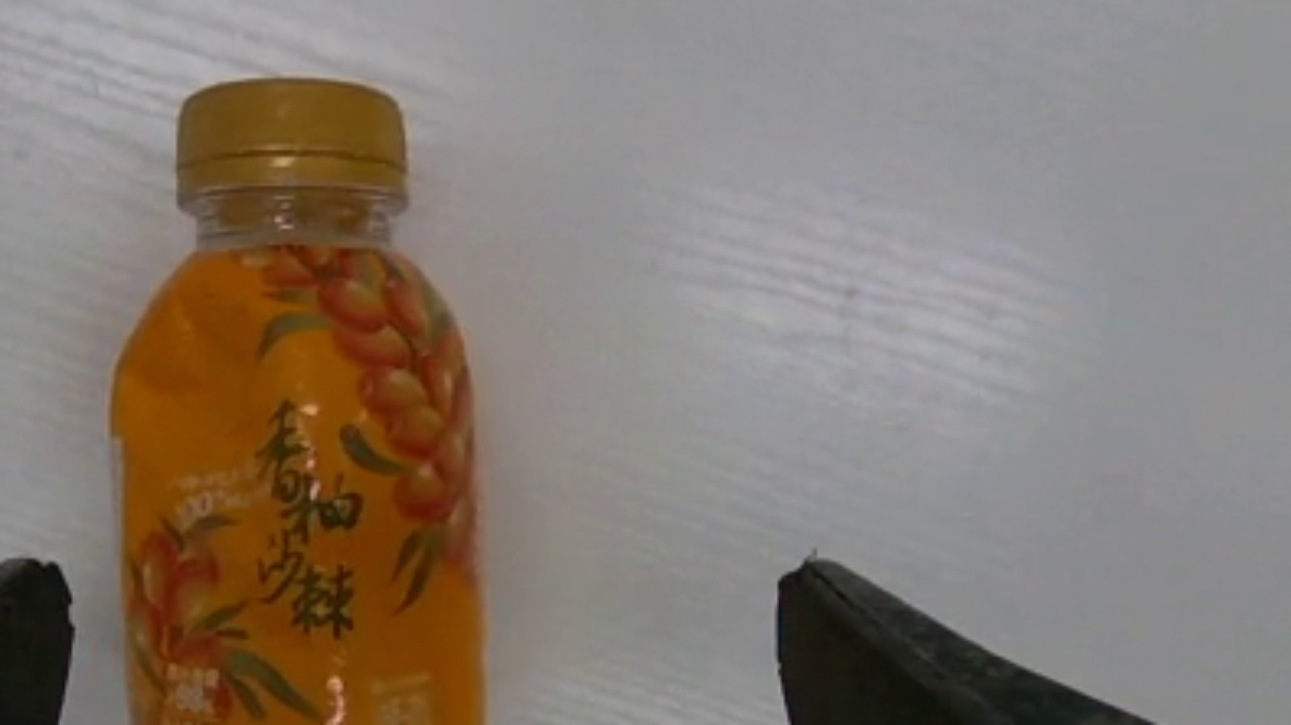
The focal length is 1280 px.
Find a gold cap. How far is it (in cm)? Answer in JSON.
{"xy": [292, 138], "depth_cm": 20.9}
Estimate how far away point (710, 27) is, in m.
0.253
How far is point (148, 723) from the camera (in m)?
0.209
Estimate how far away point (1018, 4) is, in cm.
26.0
